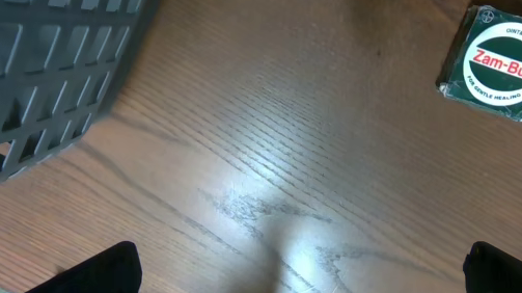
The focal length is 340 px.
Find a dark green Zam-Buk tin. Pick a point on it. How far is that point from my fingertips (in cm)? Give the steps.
Where the fingertips would meet: pixel (296, 262), depth ≈ 9.5 cm
Dark green Zam-Buk tin: pixel (505, 55), depth ≈ 22.7 cm
Forward = object depth − fingertip depth = 22.7 − 9.5 = 13.2 cm
Right of the fingertips ≈ 14.1 cm
Down from the fingertips ≈ -9.3 cm
Total distance = √(forward² + right² + down²) = √(13.2² + 14.1² + (-9.3)²) = 21.4 cm
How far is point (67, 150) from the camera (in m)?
0.32
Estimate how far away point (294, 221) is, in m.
0.31
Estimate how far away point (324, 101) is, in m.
0.28
